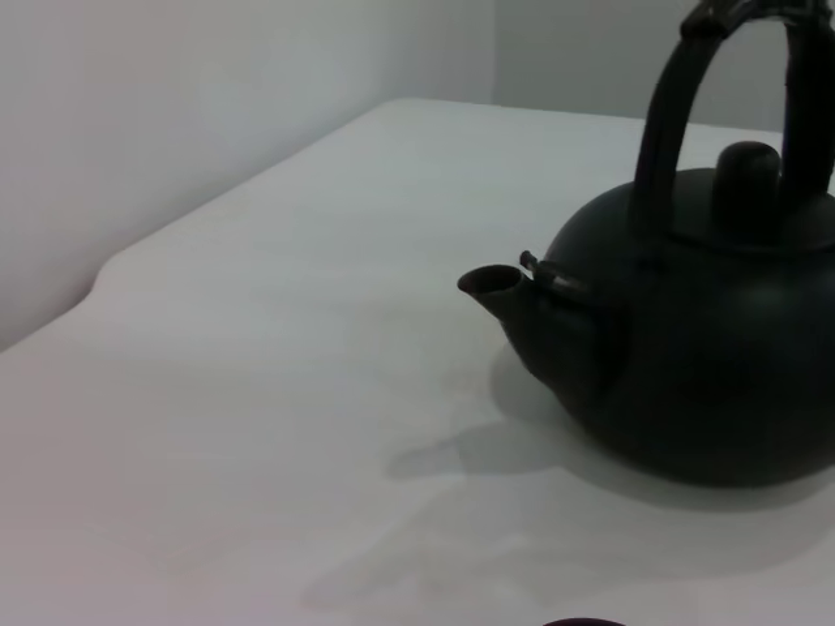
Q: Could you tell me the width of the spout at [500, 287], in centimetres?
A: I'd put it at 2.0 cm.
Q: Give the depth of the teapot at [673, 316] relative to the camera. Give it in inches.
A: Its depth is about 10.1 in.
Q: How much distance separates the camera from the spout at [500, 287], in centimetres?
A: I'd estimate 24.2 cm.
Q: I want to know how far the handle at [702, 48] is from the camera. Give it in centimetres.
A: The handle at [702, 48] sits about 24.6 cm away.
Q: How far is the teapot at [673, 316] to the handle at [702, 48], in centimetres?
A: ~8.3 cm
